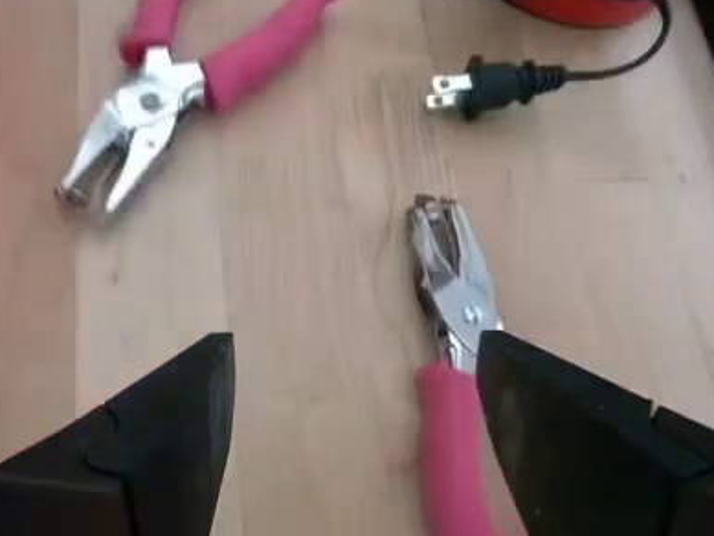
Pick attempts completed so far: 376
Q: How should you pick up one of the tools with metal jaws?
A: I should grip it by its padded handle and keep clear of the metal jaws.
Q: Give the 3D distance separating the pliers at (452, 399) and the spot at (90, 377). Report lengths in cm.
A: 11.1
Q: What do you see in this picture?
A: I see two plier-like hand tools with pink handles, a black power plug on a cord and part of a red object on a light wooden surface, with my dark gripper fingers at the bottom.
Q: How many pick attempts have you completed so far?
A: I have completed 376 pick attempts so far.
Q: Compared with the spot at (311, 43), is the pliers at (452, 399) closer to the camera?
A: Yes
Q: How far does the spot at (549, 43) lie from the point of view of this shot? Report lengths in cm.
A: 27.8
